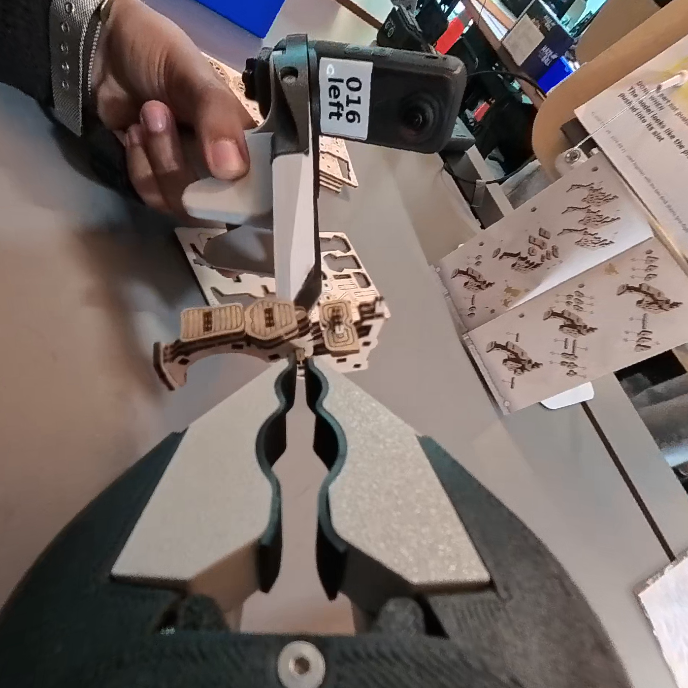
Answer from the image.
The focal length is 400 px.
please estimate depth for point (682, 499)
About 560 millimeters.
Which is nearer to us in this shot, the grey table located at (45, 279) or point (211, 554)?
Point (211, 554).
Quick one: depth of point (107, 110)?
About 219 millimeters.
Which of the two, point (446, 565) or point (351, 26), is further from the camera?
Point (351, 26).
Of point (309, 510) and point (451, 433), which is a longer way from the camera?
Point (451, 433).
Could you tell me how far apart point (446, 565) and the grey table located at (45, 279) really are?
About 220 millimeters.
